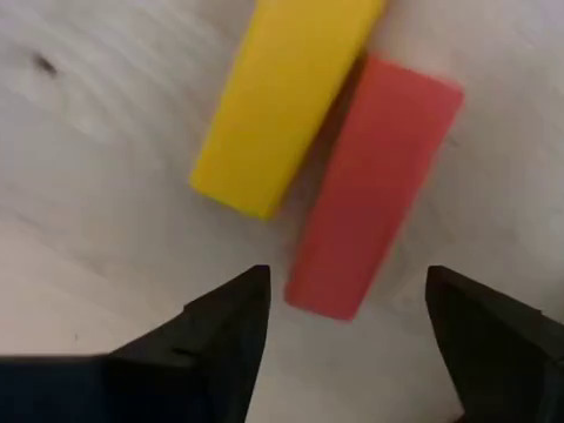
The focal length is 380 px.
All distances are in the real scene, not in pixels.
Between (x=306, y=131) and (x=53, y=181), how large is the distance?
0.272ft

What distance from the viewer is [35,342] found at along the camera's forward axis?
0.16 meters

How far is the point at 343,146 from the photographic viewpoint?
92 millimetres

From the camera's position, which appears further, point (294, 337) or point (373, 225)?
point (294, 337)

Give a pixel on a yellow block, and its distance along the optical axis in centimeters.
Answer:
(283, 100), 8.8 centimeters

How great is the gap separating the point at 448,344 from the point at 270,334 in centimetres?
7.0

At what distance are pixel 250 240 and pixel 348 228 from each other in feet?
0.12

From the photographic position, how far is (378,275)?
4.83 inches

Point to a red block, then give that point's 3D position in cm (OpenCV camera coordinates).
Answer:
[373,182], at (2.3, -0.7, 9.5)

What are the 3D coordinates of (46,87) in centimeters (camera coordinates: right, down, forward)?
(-6.4, -3.4, 10.9)

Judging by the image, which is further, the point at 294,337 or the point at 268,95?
the point at 294,337

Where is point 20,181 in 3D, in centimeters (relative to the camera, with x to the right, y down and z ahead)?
(-8.1, -0.9, 12.4)

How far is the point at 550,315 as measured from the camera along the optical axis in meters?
0.12

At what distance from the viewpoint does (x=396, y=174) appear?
0.09 metres

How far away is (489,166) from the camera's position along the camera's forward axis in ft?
0.33

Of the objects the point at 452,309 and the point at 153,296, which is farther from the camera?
the point at 153,296

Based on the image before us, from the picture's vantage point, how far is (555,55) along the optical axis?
3.41 inches

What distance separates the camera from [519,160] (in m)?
0.10
